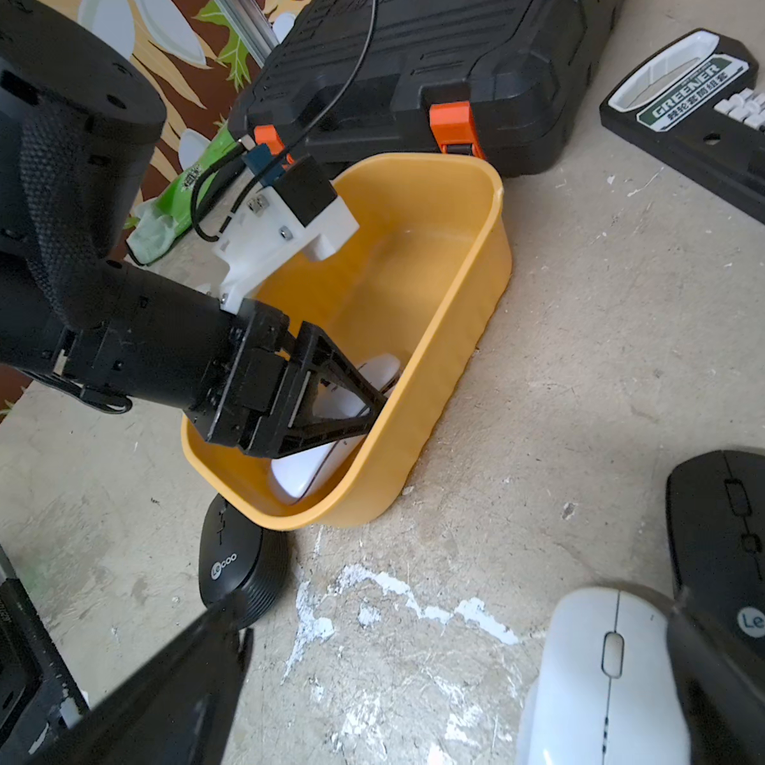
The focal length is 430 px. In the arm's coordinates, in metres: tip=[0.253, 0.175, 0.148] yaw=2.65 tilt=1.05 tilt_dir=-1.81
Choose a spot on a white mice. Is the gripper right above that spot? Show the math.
White mice: at (601, 710)
Where the gripper would land: (554, 640)
Gap right in the image ≈ 0.017 m
Gap up in the image ≈ -0.023 m
Image right, in the arm's axes = (cos(yaw), sin(yaw)) = (cos(2.65), sin(2.65)) = (-0.882, 0.472)
Image up, in the arm's axes = (-sin(yaw), cos(yaw)) = (-0.472, -0.882)
Move = gap right * image right + gap up * image up = 0.017 * (-0.882, 0.472) + (-0.023) * (-0.472, -0.882) = (-0.004, 0.028) m
New position = tip + move = (0.253, 0.175) + (-0.004, 0.028) = (0.249, 0.203) m
Distance to move = sqrt((-0.004)^2 + 0.028^2) = 0.028 m
Lined up (within 0.02 m)? 0.028 >= 0.02, so no
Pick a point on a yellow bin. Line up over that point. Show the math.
Yellow bin: at (401, 296)
Where the gripper would land: (554, 640)
Gap right in the image ≈ -0.097 m
Gap up in the image ≈ 0.224 m
Image right, in the arm's axes = (cos(yaw), sin(yaw)) = (cos(2.65), sin(2.65)) = (-0.882, 0.472)
Image up, in the arm's axes = (-sin(yaw), cos(yaw)) = (-0.472, -0.882)
Move = gap right * image right + gap up * image up = -0.097 * (-0.882, 0.472) + 0.224 * (-0.472, -0.882) = (-0.020, -0.243) m
New position = tip + move = (0.253, 0.175) + (-0.020, -0.243) = (0.233, -0.068) m
Distance to move = sqrt((-0.020)^2 + (-0.243)^2) = 0.244 m
Lined up before the move (within 0.02 m)? 0.244 >= 0.02, so no
